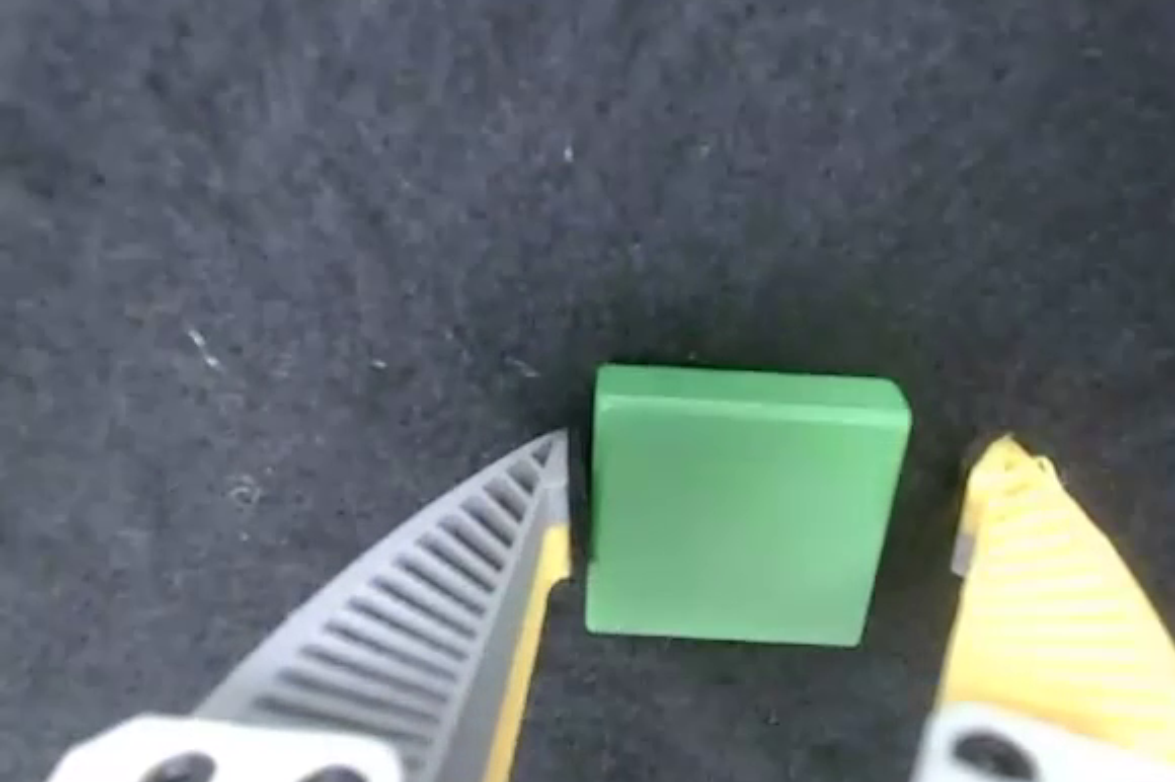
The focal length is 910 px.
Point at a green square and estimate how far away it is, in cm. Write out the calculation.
Location: (744, 485)
Endpoints: (593, 498), (889, 514)
Span in pixels = sqrt((889 - 593)^2 + (514 - 498)^2) = 296 px
Real span ≈ 3.7 cm
Distance = focal length * real span / span in pixels = 910 * 3.7 / 296 = 11.4 cm
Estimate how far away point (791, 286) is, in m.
0.111
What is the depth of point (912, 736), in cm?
14.4
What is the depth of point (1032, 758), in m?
0.072
